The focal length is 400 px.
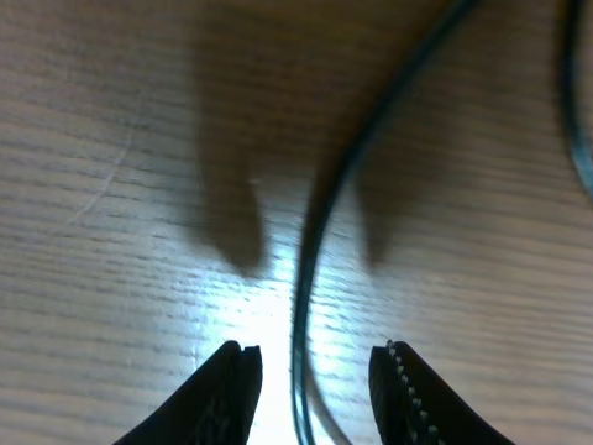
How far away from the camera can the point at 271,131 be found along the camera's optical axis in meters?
0.10

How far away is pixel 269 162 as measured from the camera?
10.2cm

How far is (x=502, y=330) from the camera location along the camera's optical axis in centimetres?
12.2

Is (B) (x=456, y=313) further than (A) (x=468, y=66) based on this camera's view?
Yes

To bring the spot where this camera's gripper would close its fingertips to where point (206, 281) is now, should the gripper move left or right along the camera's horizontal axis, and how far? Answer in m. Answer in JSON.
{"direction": "left", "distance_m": 0.029}

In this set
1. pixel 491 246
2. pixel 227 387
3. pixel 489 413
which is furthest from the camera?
pixel 489 413

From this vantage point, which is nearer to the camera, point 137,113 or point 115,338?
point 137,113

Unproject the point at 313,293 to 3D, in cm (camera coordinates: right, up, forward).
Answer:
(0.5, -2.0, 11.6)

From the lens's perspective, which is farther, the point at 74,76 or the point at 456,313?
the point at 456,313

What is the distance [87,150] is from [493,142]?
101mm

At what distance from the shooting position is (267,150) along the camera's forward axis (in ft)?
0.33

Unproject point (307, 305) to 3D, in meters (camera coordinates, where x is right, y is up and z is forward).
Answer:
(0.003, -0.024, 0.117)

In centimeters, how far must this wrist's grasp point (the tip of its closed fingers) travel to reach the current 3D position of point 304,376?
3.4

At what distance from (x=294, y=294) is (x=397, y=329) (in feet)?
0.11

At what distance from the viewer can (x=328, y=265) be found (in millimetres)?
112

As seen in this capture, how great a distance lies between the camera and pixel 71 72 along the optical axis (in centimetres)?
9.3

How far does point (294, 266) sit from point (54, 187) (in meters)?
0.06

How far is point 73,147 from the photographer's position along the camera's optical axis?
100 millimetres

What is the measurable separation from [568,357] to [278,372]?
9.5 centimetres

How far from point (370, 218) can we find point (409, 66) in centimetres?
3.9

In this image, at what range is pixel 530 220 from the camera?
0.354 ft

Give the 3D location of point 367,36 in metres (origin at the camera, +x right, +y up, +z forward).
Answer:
(0.016, 0.043, 0.091)

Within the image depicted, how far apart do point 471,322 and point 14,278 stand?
0.13 m

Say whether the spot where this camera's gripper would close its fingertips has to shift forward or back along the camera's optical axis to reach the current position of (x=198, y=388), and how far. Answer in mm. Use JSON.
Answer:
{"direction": "back", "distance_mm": 25}

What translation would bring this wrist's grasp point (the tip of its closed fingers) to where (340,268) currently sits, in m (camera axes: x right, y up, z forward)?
(0.009, 0.021, 0.018)

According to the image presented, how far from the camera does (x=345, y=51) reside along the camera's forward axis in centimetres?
9.2

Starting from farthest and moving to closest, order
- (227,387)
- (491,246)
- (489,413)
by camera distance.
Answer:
(489,413)
(491,246)
(227,387)
